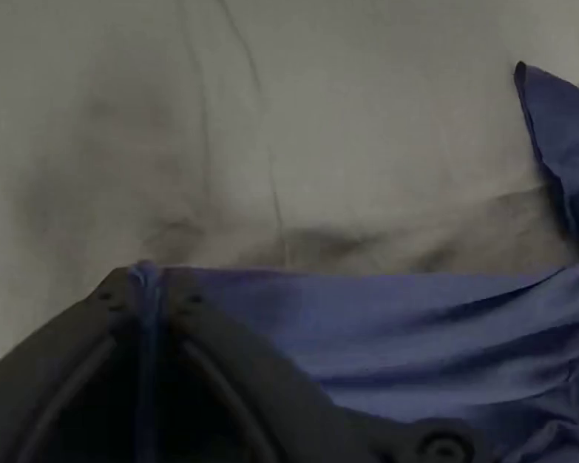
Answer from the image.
[request] Depth of the spot at pixel [506, 198] from the viewer?
[A] 28.1 cm
[B] 19.2 cm
[reply] A
[request] What distance is the spot at pixel [476, 182] from the camera at?
[A] 27.3 cm
[B] 42.6 cm
[reply] A
[request] I need to know which of the spot at pixel [445, 24] and the spot at pixel [354, 83] is farther from the camera.
[A] the spot at pixel [445, 24]
[B] the spot at pixel [354, 83]
[reply] A
[request] Tell me if the spot at pixel [271, 37] is beyond 49 cm from the camera.
[A] No
[B] Yes
[reply] A
[request] Estimate the distance between the camera and the spot at pixel [180, 106].
[A] 21.0 cm
[B] 10.4 cm
[reply] A
[request] distance from the spot at pixel [476, 182] to the spot at pixel [517, 105]?
[A] 2.3 cm
[B] 10.1 cm
[C] 4.8 cm
[reply] B
